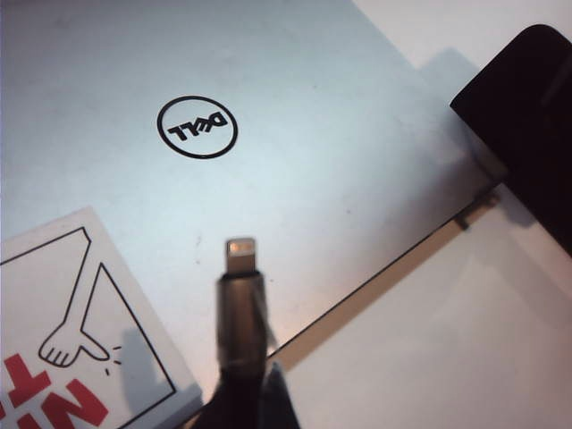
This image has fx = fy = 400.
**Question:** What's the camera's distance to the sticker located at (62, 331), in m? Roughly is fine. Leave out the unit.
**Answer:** 0.15

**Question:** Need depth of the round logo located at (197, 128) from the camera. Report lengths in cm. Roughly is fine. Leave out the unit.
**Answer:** 21

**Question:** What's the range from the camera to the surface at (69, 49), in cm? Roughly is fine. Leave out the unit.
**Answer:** 21

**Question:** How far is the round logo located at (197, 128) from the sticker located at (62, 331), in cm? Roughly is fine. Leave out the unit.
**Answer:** 11

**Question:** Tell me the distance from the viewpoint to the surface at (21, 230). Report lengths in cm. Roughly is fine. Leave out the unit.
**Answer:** 16

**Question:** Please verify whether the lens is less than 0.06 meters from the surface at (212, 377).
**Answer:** no

